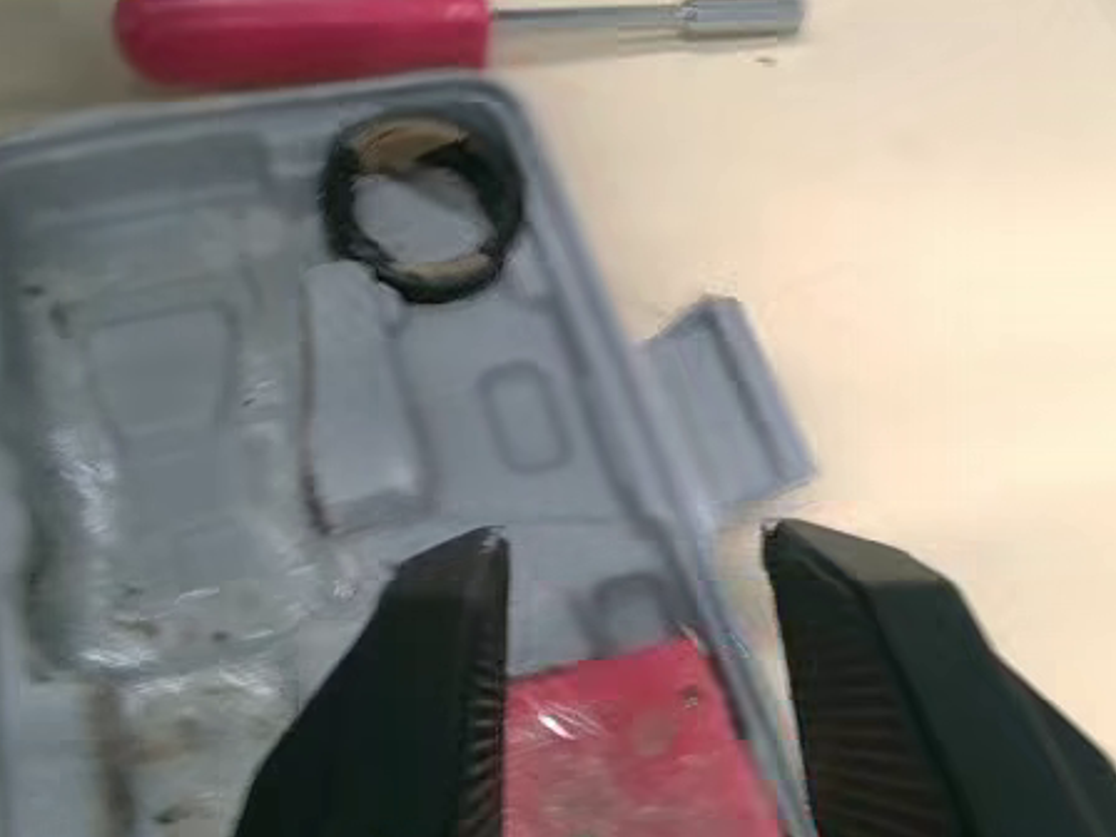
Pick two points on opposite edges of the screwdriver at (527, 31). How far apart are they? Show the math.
Physical span ~ 18.4 cm
Edge pixels: (115, 31), (798, 31)
Apparent span = 798 - 115 = 683 px
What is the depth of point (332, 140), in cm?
22.0
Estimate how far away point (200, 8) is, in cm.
23.0
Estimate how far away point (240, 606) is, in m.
0.174
